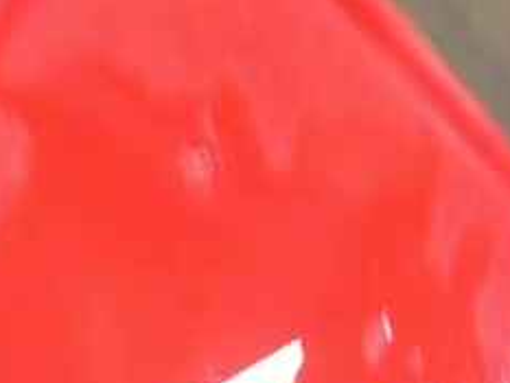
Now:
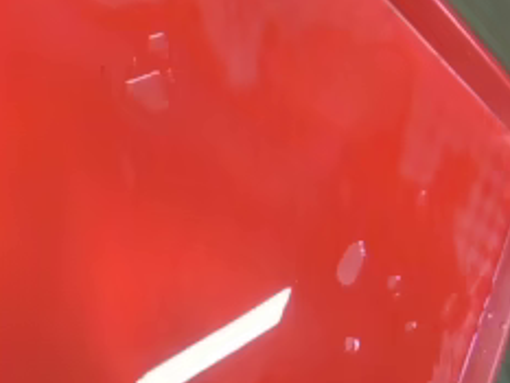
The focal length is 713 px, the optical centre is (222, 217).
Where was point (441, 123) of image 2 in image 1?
[462, 206]
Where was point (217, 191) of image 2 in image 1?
[256, 267]
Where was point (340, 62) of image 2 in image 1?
[370, 149]
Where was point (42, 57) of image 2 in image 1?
[107, 144]
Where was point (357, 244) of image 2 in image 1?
[383, 319]
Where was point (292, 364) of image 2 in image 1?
out of view
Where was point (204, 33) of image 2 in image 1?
[250, 123]
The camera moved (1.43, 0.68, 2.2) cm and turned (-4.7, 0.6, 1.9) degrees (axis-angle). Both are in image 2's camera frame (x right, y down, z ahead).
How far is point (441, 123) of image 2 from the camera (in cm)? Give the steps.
Same point in image 1: (462, 206)
Lens distortion: small
Without the rotation = (462, 206) rotated by (4.7, -0.6, -1.9) degrees = (453, 140)
Parallax in y = 140 - 123 = 17 px
Pixels from centre = 140 - 217 = -77 px
Depth = (focal length * move down - pixels from centre * move ahead) / parallax = (713 * 0.68 - (-77) * 2.2) / 17 = (484.84 - (-169.4)) / 17 = 654.24 / 17 = 38.5 cm
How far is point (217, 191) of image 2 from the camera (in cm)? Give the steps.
Same point in image 1: (256, 267)
Lens distortion: small
Without the rotation = (256, 267) rotated by (4.7, -0.6, -1.9) degrees = (249, 207)
Parallax in x = 249 - 217 = 32 px
Pixels from centre = 249 - 222 = 27 px
Depth = (focal length * move right - pixels from centre * move ahead) / parallax = (713 * 1.43 - 27 * 2.2) / 32 = (1019.59 - 59.4) / 32 = 960.19 / 32 = 30.0 cm
